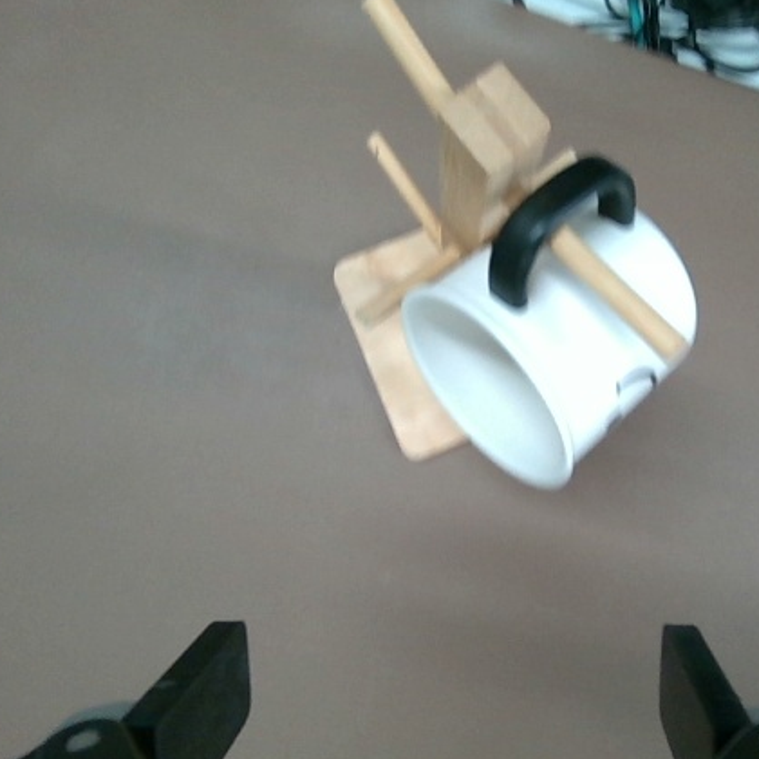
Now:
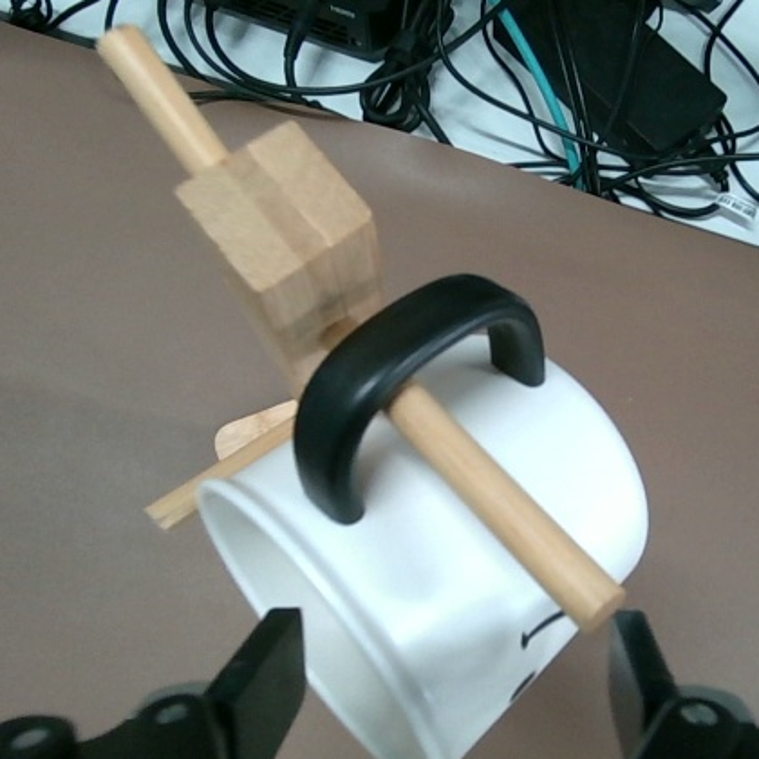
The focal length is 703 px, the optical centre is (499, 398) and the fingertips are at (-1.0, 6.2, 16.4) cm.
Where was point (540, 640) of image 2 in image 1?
[627, 392]
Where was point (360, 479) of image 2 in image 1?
[528, 283]
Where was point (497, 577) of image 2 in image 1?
[612, 341]
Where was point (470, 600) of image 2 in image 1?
[593, 355]
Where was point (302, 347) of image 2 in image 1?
[491, 204]
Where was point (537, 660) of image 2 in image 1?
[624, 407]
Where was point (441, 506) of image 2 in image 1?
[574, 301]
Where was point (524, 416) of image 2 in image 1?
[620, 245]
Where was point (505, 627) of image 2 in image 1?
[610, 377]
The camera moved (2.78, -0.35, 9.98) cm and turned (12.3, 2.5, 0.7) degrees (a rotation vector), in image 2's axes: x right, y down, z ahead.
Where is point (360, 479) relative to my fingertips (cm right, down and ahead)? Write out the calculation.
Match in image 1: (528, 283)
Lens distortion: small
Corrected for the turn = (528, 283) rotated by (-12.3, -2.5, -0.7) degrees = (497, 435)
Parallax in x = 497 - 360 = 137 px
Pixels from centre = 497 - 499 = -2 px
Depth = (focal length * move right - pixels from centre * move ahead) / parallax = (703 * 2.78 - (-2) * 9.98) / 137 = (1954.34 - (-19.96)) / 137 = 1974.3 / 137 = 14.4 cm
Right of the camera = (x - centre x) * depth / focal length = (360 - 499) * 14.4 / 703 = -2.8 cm
Down from the camera = (y - centre y) * depth / focal length = (479 - 398) * 14.4 / 703 = 1.7 cm
From the fingertips = (right, down, depth) - fingertips = (-2.8, 1.7, 14.4) - (-1.0, 6.2, 16.4) = (-1.8, -4.5, -2.0) cm
Is that point where the fingertips would close? no
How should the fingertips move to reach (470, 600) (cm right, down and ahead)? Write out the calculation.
Match in image 1: (593, 355)
Lens distortion: small
Corrected for the turn = (593, 355) rotated by (-12.3, -2.5, -0.7) degrees = (563, 506)
Parallax in y = 506 - 600 = -94 px
Pixels from centre = 506 - 398 = 108 px
Depth = (focal length * move down - pixels from centre * move ahead) / parallax = (703 * (-0.35) - 108 * 9.98) / (-94) = (-246.05 - 1077.84) / (-94) = -1323.89 / (-94) = 14.1 cm
Right of the camera = (x - centre x) * depth / focal length = (470 - 499) * 14.1 / 703 = -0.6 cm
Down from the camera = (y - centre y) * depth / focal length = (600 - 398) * 14.1 / 703 = 4.1 cm
From the fingertips = (right, down, depth) - fingertips = (-0.6, 4.1, 14.1) - (-1.0, 6.2, 16.4) = (0.4, -2.1, -2.3) cm
Is that point where the fingertips would close? no
